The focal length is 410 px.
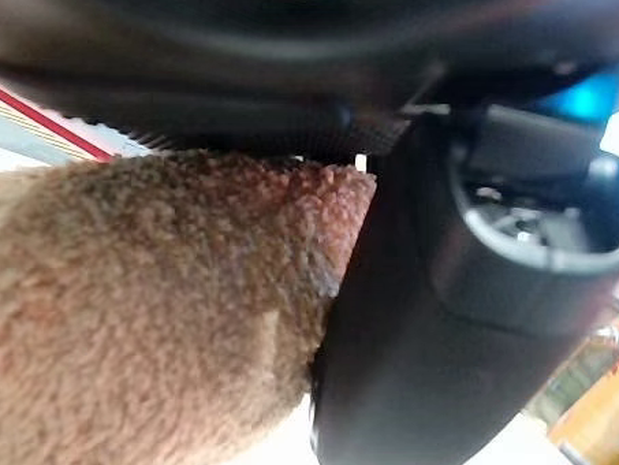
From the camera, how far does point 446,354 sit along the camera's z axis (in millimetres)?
62

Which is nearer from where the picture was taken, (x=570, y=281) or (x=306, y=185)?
(x=570, y=281)

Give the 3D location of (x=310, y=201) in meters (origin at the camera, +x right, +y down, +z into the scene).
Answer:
(0.000, -0.006, 0.086)

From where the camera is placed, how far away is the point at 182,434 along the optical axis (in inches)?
2.77

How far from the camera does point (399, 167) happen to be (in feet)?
0.212

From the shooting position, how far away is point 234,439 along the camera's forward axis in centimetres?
7.8

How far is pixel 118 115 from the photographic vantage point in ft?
0.208

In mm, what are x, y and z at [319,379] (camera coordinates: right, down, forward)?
(2, 29, 80)

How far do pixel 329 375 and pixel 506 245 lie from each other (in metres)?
0.041

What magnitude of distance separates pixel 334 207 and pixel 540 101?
4.2cm

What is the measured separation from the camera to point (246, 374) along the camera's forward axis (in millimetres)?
75

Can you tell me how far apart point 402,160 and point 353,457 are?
0.184 ft

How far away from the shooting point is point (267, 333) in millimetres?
77

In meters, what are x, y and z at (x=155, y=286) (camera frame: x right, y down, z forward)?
(-0.026, 0.009, 0.067)

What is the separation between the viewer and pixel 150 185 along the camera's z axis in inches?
2.79

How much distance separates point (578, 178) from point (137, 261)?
65mm

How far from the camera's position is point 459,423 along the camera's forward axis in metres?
0.069

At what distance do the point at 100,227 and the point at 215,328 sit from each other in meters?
0.026

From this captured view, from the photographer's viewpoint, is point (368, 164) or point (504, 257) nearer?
point (504, 257)

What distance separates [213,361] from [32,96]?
0.165 feet

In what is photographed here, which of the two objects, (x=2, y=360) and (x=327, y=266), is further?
(x=327, y=266)
